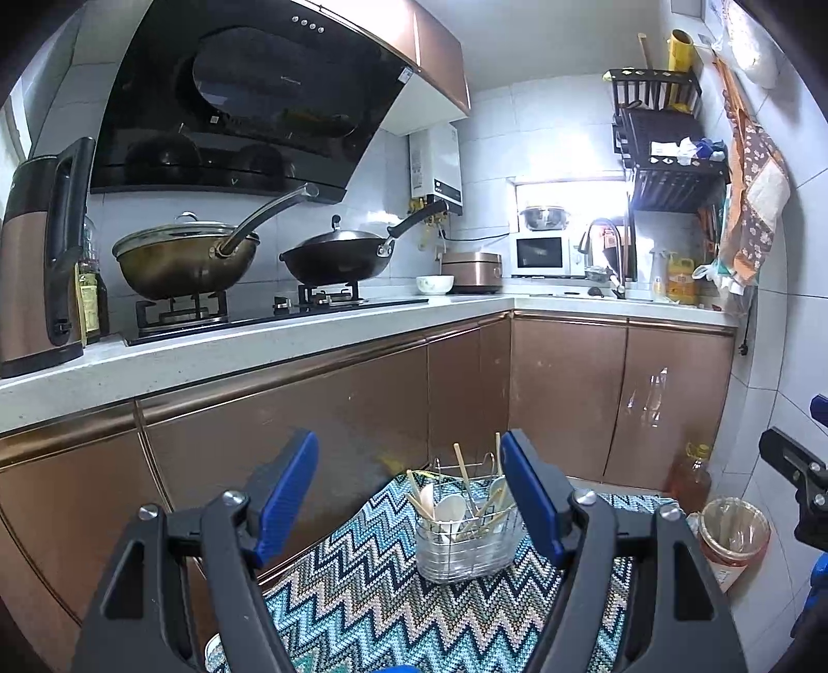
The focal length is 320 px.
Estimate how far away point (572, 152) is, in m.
1.341
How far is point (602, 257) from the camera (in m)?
1.337
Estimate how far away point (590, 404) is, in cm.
104.2
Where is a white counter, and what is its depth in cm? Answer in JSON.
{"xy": [260, 341], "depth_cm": 37.0}
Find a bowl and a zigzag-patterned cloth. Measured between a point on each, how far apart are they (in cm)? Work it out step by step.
Bowl: at (435, 284), depth ≈ 143.0 cm
Zigzag-patterned cloth: at (392, 606), depth ≈ 31.1 cm
Difference across the image ≈ 64.1 cm
Depth difference = 143.0 − 31.1 = 111.9 cm
Straight-line distance = √(difference across the image² + depth difference²) = √(64.1² + 111.9²) = 129.0 cm
